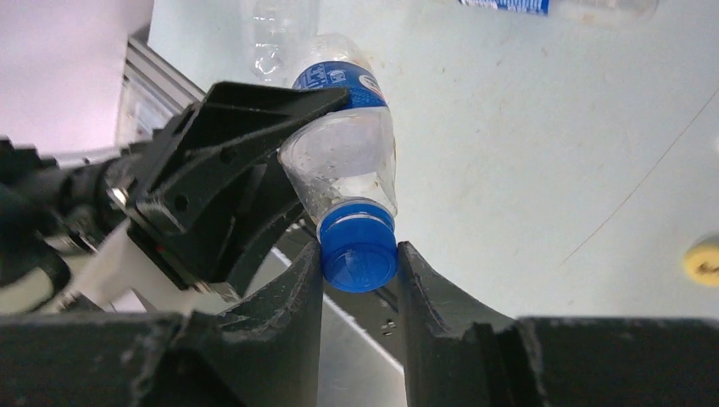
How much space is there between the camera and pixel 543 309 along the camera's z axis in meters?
0.352

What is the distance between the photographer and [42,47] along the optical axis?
0.533 m

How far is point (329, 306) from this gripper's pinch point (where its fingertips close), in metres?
0.367

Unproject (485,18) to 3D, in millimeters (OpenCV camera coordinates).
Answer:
(110, -167, 326)

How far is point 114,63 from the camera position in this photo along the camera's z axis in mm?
621

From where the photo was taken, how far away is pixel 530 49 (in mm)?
313

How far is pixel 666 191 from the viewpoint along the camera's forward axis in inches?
11.19

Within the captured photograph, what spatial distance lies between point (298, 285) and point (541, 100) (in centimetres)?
30.1

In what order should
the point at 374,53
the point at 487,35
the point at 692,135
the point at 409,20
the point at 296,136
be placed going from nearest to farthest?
the point at 296,136 < the point at 692,135 < the point at 487,35 < the point at 409,20 < the point at 374,53

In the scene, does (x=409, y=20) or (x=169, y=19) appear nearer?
(x=409, y=20)

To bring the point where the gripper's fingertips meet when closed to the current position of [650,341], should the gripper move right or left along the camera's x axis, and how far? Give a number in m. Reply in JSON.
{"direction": "right", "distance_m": 0.027}

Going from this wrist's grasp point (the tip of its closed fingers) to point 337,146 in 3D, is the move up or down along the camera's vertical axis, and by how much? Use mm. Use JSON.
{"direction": "up", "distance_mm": 45}

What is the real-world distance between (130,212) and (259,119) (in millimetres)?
83

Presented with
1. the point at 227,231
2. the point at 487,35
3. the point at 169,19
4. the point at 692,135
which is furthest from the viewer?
the point at 169,19

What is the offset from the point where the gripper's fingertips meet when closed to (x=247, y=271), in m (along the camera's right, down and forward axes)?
(-0.064, 0.020, 0.054)

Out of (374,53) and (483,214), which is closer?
(483,214)

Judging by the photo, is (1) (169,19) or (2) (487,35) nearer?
(2) (487,35)

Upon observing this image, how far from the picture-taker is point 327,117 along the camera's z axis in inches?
7.15

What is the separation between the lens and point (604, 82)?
29.1 centimetres

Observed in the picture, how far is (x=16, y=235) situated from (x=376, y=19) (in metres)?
0.344

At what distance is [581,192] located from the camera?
31.5 centimetres

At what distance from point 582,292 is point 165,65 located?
644 mm

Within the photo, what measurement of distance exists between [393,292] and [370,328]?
6.7cm

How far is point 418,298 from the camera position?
0.091 meters

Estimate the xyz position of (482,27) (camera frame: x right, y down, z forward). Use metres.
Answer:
(0.109, -0.160, 0.329)

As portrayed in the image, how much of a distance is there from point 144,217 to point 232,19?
0.424 meters

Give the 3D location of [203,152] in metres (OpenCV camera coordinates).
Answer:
(-0.075, -0.024, 0.171)
